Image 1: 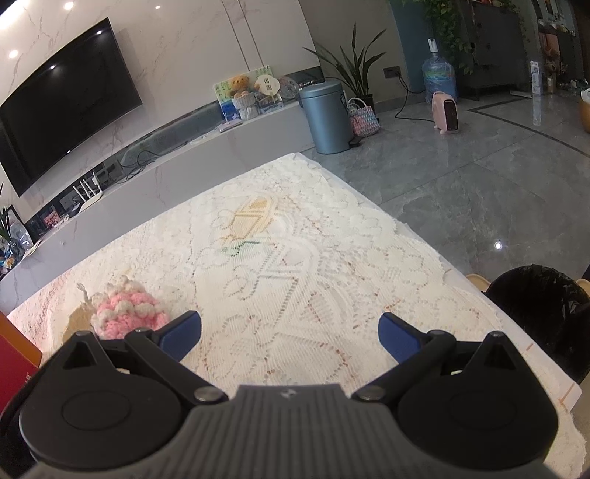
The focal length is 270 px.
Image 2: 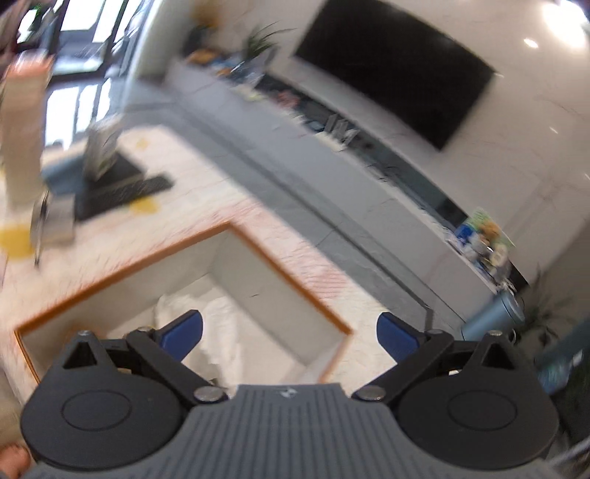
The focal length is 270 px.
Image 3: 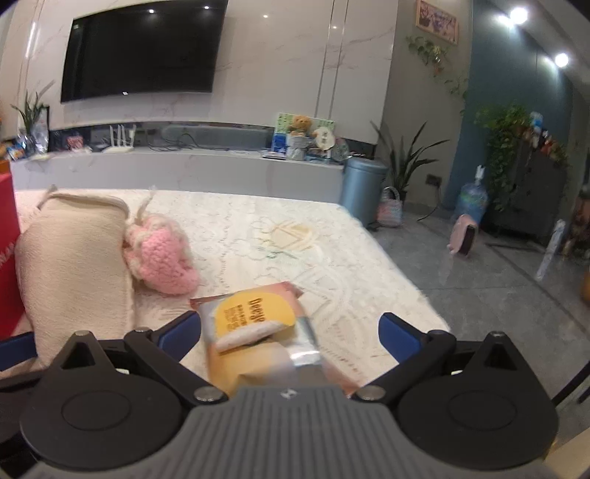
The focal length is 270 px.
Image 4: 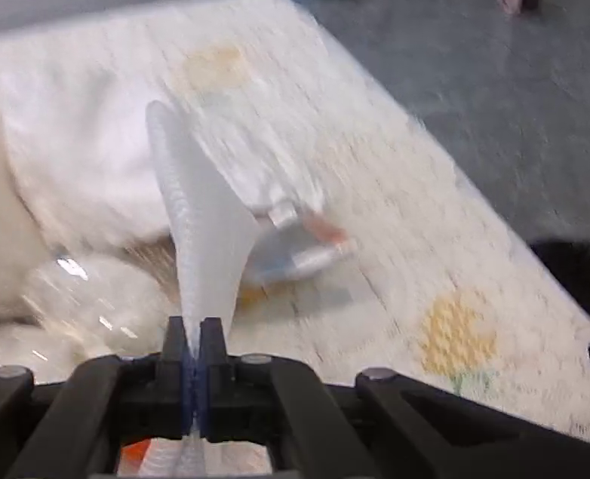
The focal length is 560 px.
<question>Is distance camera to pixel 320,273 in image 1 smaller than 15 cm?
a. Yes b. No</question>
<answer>b</answer>
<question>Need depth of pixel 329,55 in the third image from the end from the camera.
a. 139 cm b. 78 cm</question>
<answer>a</answer>
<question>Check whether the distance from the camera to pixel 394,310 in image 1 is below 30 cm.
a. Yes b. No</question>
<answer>a</answer>
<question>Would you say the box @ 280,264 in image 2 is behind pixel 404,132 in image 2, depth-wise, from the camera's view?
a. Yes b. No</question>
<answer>b</answer>
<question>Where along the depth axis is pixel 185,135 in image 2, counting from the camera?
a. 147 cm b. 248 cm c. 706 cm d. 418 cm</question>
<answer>a</answer>
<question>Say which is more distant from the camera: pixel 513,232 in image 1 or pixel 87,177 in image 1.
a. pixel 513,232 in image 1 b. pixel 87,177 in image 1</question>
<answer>b</answer>
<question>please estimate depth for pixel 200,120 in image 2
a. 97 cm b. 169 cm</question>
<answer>b</answer>
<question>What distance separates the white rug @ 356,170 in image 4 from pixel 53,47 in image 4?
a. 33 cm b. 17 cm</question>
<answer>a</answer>
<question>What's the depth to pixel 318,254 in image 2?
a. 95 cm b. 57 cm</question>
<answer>b</answer>
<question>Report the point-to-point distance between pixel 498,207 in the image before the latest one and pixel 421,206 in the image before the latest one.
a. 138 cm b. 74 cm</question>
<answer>b</answer>
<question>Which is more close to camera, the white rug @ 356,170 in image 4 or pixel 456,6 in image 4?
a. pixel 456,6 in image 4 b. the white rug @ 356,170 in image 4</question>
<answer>b</answer>
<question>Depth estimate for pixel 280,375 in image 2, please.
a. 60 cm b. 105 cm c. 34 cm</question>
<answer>c</answer>
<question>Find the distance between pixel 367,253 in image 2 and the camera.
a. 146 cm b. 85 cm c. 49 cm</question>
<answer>a</answer>
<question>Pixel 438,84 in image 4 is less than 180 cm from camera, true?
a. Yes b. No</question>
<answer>a</answer>
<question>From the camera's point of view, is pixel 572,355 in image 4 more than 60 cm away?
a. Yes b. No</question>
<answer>b</answer>
